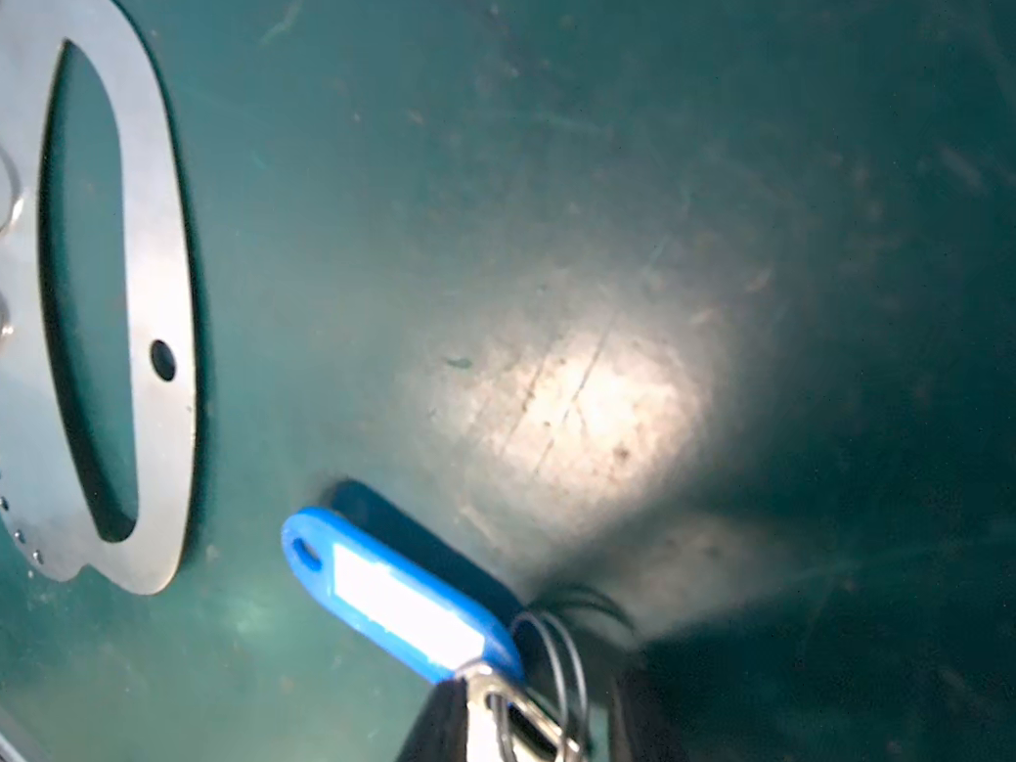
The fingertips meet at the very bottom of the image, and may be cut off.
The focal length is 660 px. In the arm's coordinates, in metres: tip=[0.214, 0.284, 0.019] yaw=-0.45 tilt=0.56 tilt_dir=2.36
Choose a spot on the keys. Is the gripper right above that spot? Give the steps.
Keys: at (399, 598)
Spot straight below the gripper: (548, 672)
Gap right in the picture ≈ -0.026 m
Gap up in the picture ≈ 0.005 m
Picture right, in the arm's axes = (cos(yaw), sin(yaw)) = (cos(-0.45), sin(-0.45)) = (0.900, -0.435)
Picture up, in the arm's axes = (-sin(yaw), cos(yaw)) = (0.435, 0.900)
Move = gap right × picture right + gap up × picture up = -0.026 × (0.900, -0.435) + 0.005 × (0.435, 0.900) = (-0.021, 0.016) m
New position = tip + move = (0.214, 0.284) + (-0.021, 0.016) = (0.193, 0.300) m
Length of the move = √((-0.021)² + 0.016²) = 0.026 m
Lined up (within 0.02 m)? 0.026 ≥ 0.02, so no
